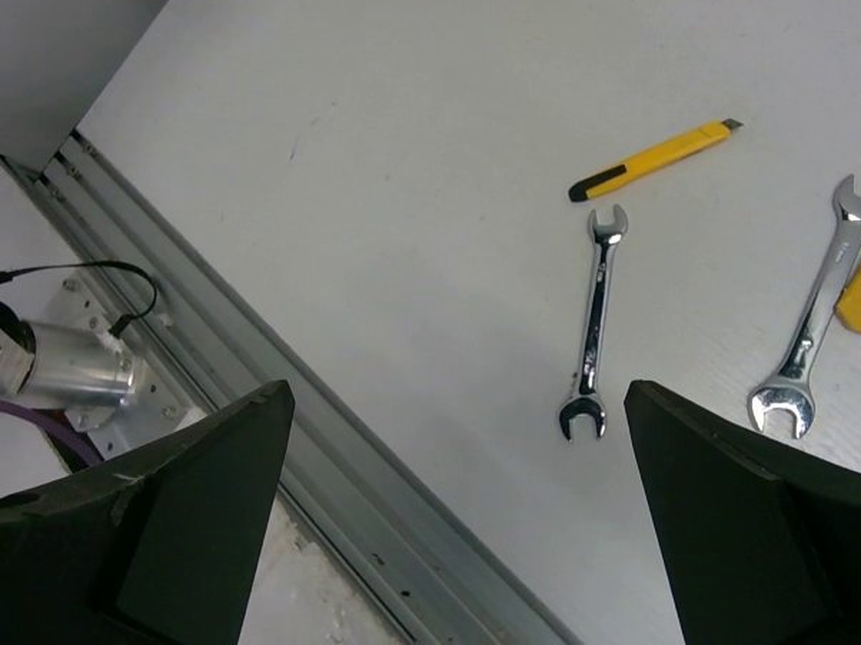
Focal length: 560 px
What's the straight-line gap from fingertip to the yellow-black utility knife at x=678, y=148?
approx. 275 millimeters
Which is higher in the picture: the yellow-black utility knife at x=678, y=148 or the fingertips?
the yellow-black utility knife at x=678, y=148
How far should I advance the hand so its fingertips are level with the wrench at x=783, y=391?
approx. 87 millimeters
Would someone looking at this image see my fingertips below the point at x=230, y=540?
no
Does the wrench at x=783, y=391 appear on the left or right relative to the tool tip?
right
